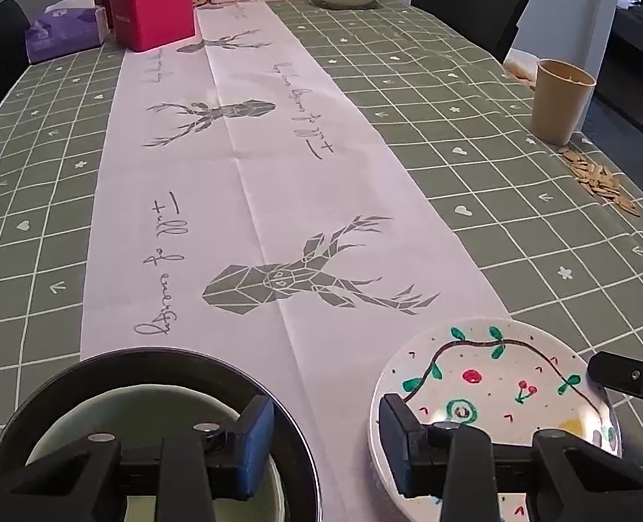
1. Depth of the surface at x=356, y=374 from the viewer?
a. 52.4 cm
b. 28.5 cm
b
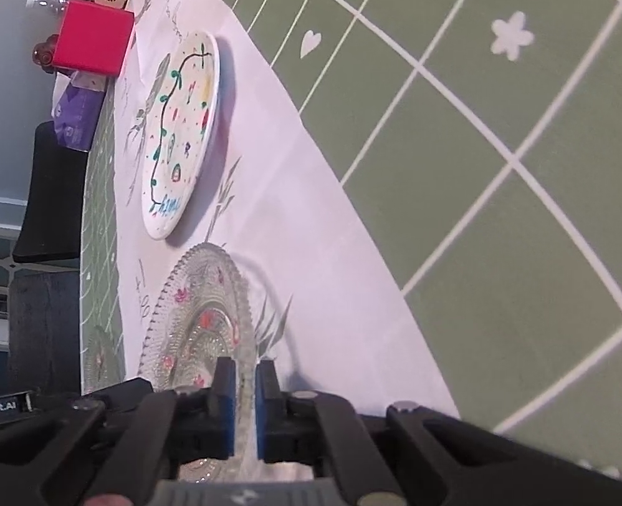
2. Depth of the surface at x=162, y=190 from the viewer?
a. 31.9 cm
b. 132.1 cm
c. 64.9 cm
a
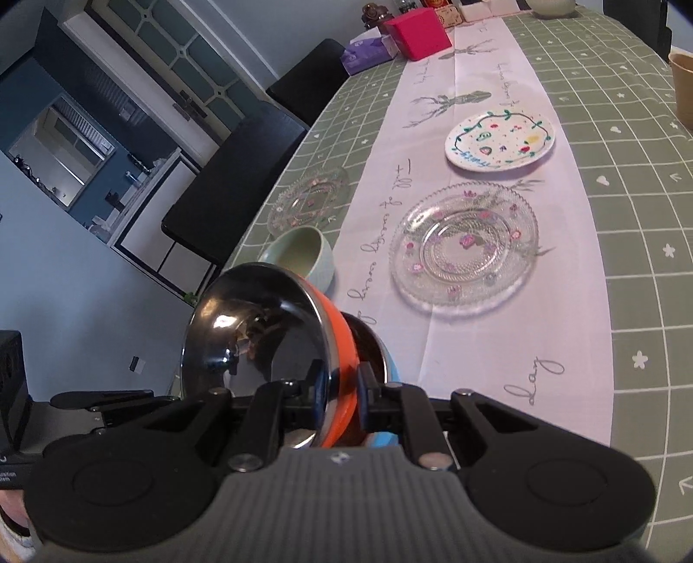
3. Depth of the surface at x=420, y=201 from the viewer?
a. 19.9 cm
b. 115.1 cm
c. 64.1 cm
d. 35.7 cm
d
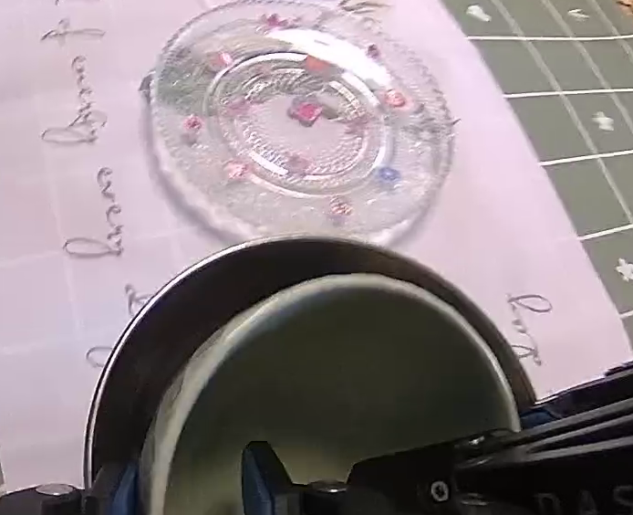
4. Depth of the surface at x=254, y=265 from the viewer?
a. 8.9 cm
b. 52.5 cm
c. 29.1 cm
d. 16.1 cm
d
